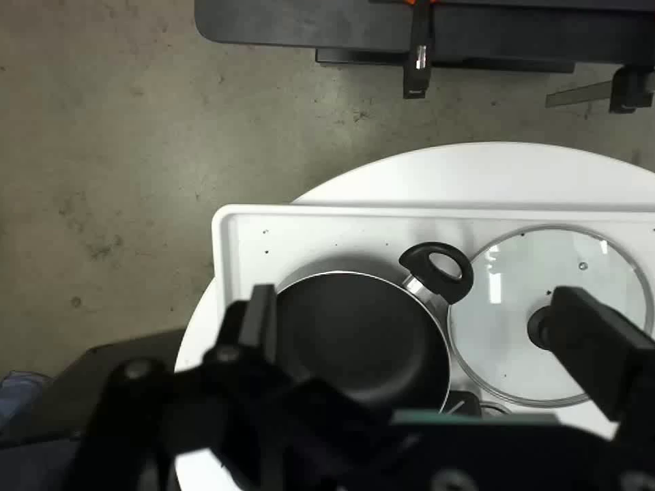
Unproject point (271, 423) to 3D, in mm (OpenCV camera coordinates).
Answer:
(-11, 33, 93)

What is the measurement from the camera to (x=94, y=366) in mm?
1614

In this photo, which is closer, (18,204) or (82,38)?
(82,38)

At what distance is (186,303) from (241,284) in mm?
1007

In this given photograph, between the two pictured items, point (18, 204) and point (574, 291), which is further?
point (18, 204)

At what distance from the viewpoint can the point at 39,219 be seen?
166.1 centimetres

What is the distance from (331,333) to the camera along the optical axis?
72.7 cm

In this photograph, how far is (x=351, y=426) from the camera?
0.086 m

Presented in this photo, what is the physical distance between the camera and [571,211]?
61.5 cm

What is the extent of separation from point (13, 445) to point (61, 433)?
14.0 centimetres

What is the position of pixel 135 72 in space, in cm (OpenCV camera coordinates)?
(-56.8, -51.2, 147.0)

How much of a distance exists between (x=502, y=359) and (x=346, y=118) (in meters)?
0.902

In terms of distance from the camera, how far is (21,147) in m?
1.596

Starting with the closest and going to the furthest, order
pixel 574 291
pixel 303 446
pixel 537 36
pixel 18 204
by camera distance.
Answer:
pixel 303 446 < pixel 574 291 < pixel 537 36 < pixel 18 204

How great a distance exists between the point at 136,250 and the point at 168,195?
0.232 metres

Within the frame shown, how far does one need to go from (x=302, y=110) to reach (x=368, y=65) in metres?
0.222

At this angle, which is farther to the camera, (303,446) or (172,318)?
(172,318)

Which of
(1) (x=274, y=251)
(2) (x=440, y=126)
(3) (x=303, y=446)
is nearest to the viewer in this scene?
(3) (x=303, y=446)

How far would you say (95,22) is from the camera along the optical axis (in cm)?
144.2

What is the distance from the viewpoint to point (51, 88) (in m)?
1.524

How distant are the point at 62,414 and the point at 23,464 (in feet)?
0.463

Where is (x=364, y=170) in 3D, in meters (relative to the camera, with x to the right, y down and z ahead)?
(0.048, -0.100, 0.666)

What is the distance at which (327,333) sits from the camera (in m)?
0.728
